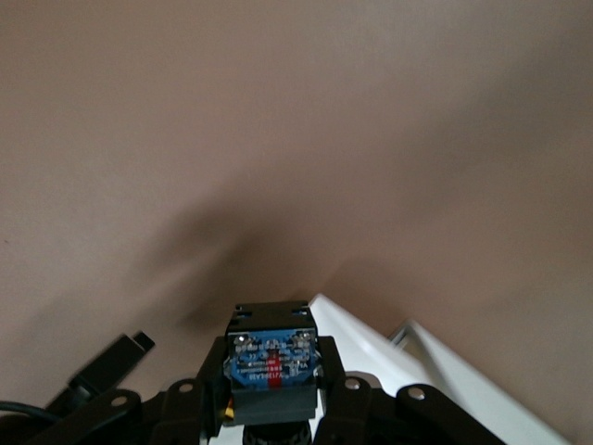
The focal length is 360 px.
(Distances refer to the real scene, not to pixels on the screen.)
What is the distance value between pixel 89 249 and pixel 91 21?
25.4 cm

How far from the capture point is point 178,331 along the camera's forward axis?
1.526 feet

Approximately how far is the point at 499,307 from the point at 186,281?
0.404 m

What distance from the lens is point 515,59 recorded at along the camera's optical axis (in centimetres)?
38.5

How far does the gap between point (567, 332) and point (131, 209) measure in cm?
58.5

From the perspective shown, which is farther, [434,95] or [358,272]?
[358,272]

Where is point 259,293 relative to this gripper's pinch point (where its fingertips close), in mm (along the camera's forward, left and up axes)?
(288, 38, -28)

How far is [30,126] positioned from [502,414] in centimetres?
69.2

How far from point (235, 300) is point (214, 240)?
0.272 ft

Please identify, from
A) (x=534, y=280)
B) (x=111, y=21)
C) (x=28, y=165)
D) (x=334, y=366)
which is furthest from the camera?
(x=534, y=280)

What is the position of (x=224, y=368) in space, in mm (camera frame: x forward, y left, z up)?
(137, 29, -56)

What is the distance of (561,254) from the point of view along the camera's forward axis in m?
0.445

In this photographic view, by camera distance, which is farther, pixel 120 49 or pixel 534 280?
pixel 534 280

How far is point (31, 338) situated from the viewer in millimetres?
463

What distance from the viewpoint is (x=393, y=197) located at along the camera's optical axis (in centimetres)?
42.3

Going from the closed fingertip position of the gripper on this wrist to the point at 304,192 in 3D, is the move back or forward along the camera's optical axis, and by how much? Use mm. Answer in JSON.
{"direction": "forward", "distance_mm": 256}

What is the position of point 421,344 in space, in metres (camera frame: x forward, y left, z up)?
(0.416, -0.142, -0.140)

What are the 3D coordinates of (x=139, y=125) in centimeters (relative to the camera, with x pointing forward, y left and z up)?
(39.7, 17.8, 11.0)

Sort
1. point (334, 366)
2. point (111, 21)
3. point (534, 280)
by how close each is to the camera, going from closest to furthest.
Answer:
point (334, 366), point (111, 21), point (534, 280)

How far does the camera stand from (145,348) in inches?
13.54

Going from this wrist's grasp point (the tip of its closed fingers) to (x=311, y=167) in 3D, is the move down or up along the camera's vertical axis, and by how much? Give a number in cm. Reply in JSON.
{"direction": "up", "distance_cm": 12.5}

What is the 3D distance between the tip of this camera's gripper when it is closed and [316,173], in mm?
279

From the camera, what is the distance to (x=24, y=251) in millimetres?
434

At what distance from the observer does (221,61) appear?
0.381 metres

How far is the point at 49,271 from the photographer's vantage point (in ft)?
1.446

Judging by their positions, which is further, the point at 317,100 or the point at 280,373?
the point at 317,100

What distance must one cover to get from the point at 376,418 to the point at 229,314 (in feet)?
1.233
